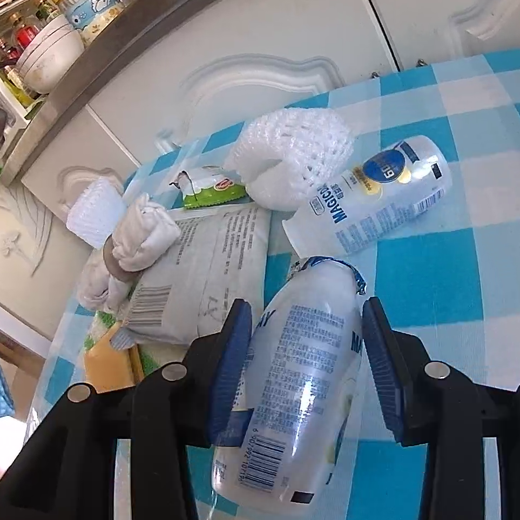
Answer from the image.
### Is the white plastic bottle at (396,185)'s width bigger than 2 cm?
yep

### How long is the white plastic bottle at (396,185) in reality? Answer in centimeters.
9.8 cm

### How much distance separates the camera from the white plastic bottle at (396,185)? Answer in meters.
0.173 m

